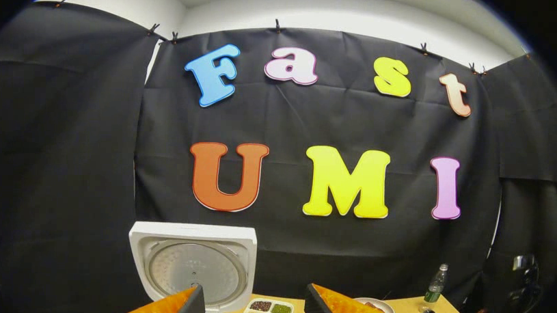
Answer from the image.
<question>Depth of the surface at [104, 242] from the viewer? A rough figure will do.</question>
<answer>55cm</answer>
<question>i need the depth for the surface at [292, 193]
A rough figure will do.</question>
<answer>78cm</answer>
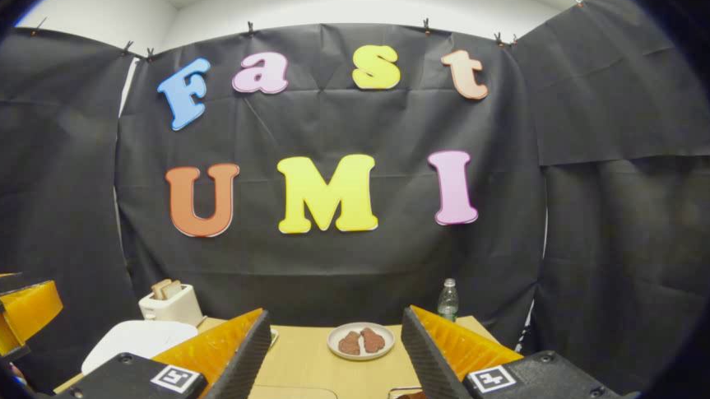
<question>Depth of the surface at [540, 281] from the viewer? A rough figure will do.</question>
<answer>91cm</answer>
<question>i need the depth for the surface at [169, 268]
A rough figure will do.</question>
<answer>83cm</answer>
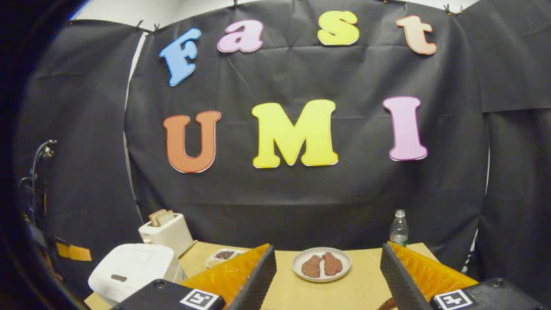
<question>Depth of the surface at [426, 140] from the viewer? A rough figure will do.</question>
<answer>75cm</answer>
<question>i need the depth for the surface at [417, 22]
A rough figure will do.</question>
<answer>77cm</answer>
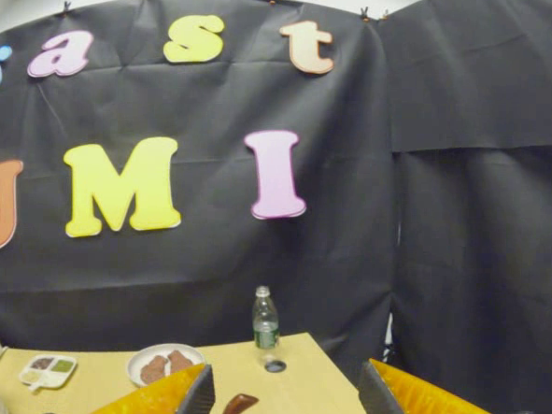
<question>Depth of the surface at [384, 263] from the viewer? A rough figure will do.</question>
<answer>103cm</answer>
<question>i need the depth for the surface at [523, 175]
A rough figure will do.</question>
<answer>59cm</answer>
